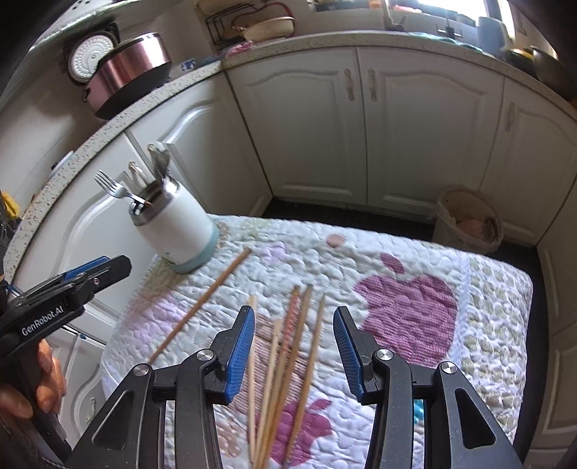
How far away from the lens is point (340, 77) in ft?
1.612

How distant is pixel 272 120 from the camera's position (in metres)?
0.713

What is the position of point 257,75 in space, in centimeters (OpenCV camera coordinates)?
(-11.1, -60.4, 56.1)

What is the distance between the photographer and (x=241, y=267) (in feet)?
0.989

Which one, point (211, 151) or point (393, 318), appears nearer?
point (393, 318)

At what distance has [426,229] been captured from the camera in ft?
2.688

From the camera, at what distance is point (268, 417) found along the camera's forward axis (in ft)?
0.599

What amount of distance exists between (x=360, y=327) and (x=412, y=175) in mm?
704

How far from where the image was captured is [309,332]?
0.230 meters

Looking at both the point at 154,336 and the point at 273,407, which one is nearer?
the point at 273,407

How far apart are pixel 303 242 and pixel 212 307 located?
5.86 inches

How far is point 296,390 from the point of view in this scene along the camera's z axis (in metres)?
0.196

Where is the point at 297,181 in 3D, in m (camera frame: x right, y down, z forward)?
(0.031, -0.329, 0.950)

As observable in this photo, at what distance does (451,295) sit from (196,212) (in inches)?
13.73

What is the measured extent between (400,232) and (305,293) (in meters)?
0.759

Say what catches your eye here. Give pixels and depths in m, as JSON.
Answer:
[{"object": "cabinets", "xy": [426, 144], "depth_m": 0.560}, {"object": "chopsticks", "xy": [290, 365], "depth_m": 0.210}, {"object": "utensil holder", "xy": [180, 231], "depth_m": 0.273}]

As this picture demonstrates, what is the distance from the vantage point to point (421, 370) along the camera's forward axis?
0.222 ft

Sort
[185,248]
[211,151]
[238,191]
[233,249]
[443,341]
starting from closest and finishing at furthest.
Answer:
[443,341]
[185,248]
[233,249]
[211,151]
[238,191]
